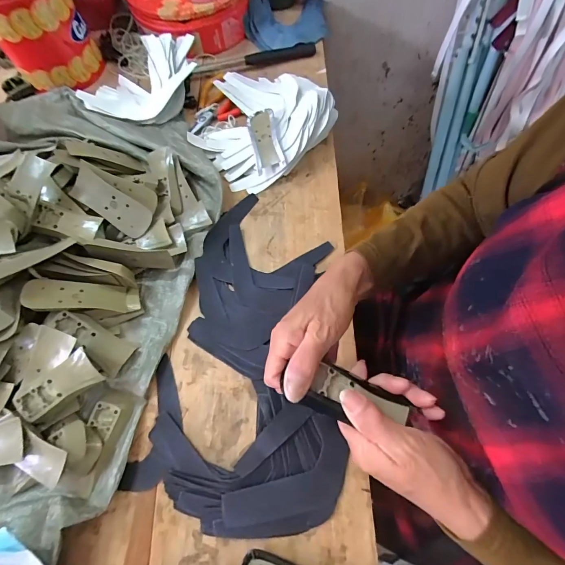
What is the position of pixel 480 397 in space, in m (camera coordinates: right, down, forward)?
(0.144, 0.084, 0.238)

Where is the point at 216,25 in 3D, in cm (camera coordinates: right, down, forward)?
(-12.3, -48.0, 60.9)

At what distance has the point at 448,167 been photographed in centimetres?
88.8

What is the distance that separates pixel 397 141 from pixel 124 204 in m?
0.90

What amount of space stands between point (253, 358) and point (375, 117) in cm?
84.0

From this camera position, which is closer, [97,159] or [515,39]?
[97,159]

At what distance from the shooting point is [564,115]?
22.5cm

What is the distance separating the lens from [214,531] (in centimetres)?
33.7

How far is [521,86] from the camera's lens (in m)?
0.71

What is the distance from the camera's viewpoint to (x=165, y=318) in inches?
17.01

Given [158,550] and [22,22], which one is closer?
[158,550]

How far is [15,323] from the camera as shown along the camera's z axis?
379mm

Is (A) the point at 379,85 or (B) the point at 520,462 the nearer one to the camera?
(B) the point at 520,462

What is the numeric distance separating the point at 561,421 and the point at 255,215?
410 mm

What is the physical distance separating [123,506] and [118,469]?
4.2cm

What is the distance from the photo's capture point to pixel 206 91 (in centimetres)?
58.8

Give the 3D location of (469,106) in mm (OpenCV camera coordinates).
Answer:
(439, -415, 768)

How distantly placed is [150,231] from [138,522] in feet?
1.13

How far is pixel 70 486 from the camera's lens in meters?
0.37

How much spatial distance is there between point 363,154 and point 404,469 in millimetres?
1006

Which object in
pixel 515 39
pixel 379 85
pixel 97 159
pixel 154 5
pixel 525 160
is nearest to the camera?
pixel 525 160

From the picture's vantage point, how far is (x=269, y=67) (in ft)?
2.02

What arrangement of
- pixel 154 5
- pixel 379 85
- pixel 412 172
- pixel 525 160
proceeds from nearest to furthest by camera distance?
pixel 525 160, pixel 154 5, pixel 379 85, pixel 412 172
